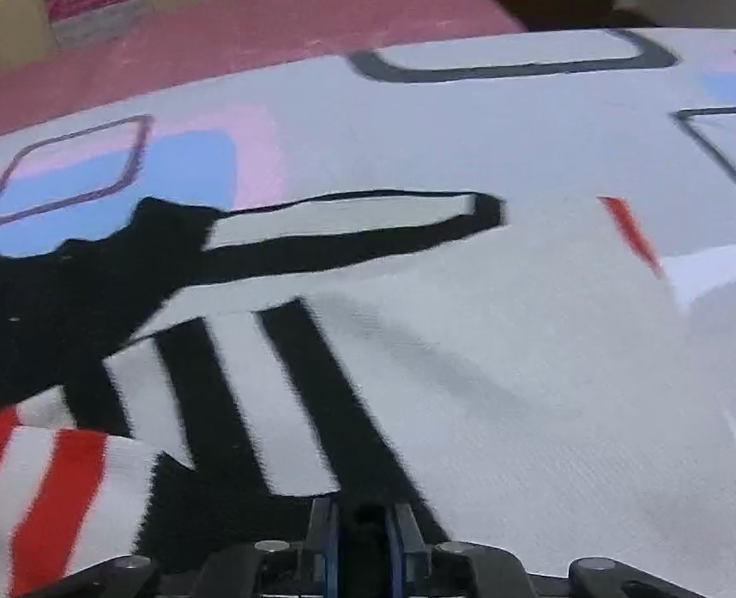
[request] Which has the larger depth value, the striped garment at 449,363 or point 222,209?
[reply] point 222,209
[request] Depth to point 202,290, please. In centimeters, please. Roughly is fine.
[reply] 25 cm
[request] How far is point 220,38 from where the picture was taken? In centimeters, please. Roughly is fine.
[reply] 142 cm
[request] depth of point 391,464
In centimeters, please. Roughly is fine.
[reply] 18 cm
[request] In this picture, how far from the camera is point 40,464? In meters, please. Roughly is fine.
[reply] 0.17 m
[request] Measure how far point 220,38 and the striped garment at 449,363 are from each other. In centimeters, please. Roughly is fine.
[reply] 143 cm
